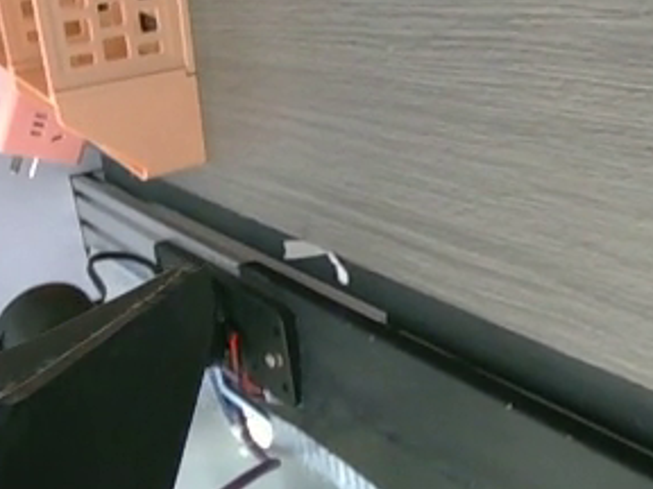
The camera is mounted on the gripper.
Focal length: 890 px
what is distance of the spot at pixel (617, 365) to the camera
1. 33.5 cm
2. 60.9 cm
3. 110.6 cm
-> 1.
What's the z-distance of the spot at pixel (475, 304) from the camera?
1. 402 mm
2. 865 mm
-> 1.
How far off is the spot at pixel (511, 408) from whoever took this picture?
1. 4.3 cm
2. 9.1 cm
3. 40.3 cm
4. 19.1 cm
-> 3.
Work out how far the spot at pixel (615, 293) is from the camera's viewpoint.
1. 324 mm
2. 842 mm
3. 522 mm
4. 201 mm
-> 1.
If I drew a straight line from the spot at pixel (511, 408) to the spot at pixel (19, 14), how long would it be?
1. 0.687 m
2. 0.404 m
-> 2.
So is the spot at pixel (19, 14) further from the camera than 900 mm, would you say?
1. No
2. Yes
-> 1.
